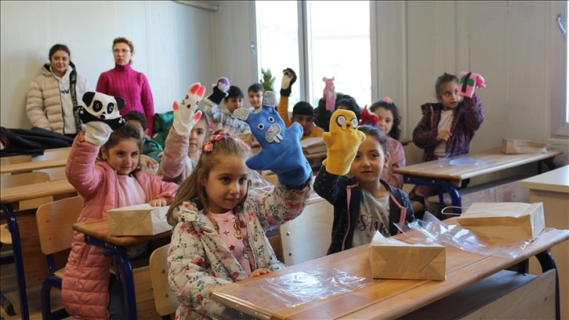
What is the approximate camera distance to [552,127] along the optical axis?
13.6ft

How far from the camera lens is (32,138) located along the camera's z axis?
187 inches

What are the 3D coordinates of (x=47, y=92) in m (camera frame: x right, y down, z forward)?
(-2.16, -0.62, 5.36)

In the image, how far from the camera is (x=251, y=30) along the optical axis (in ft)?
21.9

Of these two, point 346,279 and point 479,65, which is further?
point 479,65

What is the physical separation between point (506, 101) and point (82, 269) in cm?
332

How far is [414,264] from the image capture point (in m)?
1.31

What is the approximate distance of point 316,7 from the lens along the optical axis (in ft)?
19.4

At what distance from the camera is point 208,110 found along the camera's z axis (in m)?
4.74

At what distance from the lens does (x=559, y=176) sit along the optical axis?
2646mm

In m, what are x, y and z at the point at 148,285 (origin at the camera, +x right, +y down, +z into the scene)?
(-0.49, 0.45, 2.12)

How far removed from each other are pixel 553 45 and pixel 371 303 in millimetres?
3523

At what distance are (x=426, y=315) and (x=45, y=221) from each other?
169cm

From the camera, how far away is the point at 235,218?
1702 millimetres

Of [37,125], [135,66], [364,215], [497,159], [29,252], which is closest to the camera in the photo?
[364,215]

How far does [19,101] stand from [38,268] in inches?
122

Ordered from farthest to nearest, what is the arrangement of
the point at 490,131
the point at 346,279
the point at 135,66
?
the point at 135,66 > the point at 490,131 > the point at 346,279

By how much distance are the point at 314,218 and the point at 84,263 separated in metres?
0.94

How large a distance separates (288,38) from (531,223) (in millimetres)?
5036

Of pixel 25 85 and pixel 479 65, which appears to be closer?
pixel 479 65

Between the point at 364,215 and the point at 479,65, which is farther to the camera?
the point at 479,65

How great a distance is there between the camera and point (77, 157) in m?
2.31

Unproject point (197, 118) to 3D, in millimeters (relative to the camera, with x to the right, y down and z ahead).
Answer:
(-377, -183, 2564)
